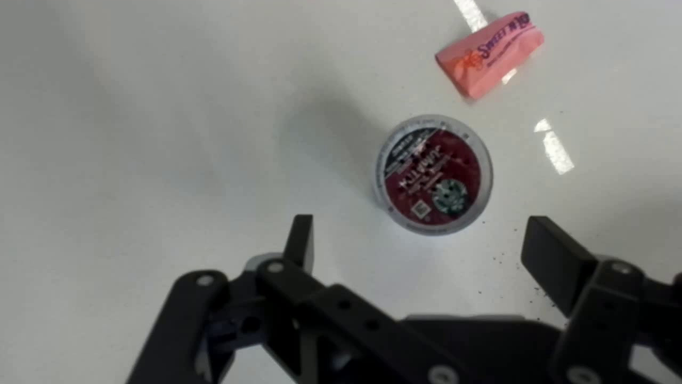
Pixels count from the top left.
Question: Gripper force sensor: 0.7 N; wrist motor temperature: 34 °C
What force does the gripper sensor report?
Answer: The gripper force sensor reports 0.7 N.

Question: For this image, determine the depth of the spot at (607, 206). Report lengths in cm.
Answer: 20.8 cm

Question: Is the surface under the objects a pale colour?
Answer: Yes, the surface is whitish.

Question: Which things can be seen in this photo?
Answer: A coffee pod, a pink sweetener packet, black gripper fingers, dark specks and a pale surface

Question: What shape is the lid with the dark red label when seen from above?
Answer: Round

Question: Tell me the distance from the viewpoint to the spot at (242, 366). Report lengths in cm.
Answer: 19.6 cm

